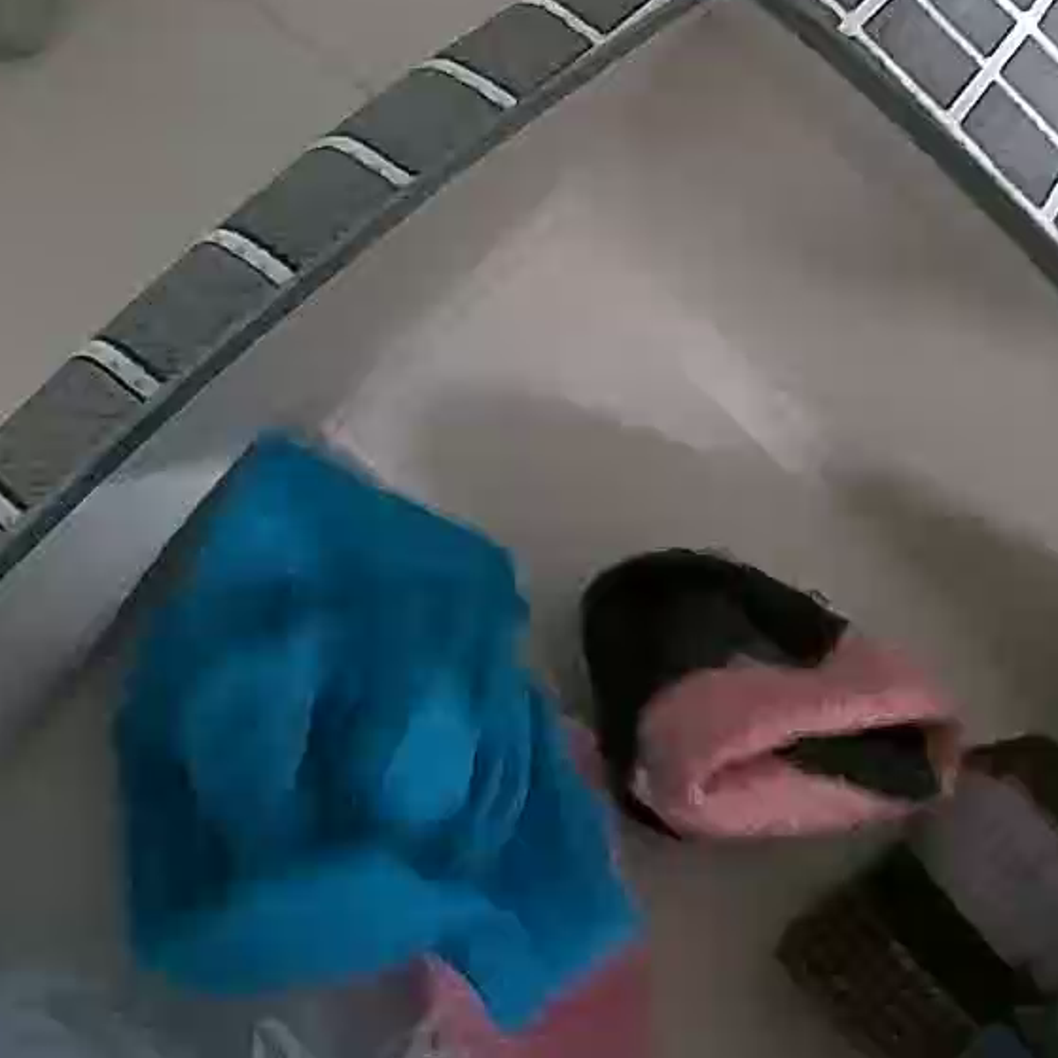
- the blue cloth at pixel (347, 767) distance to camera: 16 cm
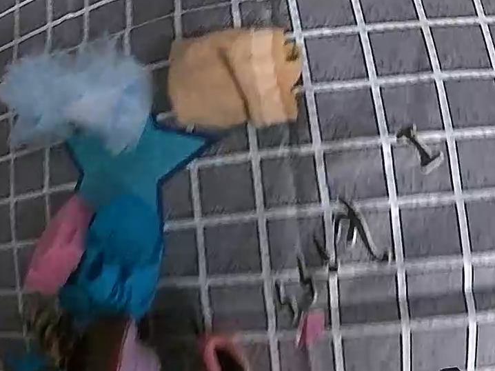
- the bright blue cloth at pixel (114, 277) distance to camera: 23 cm
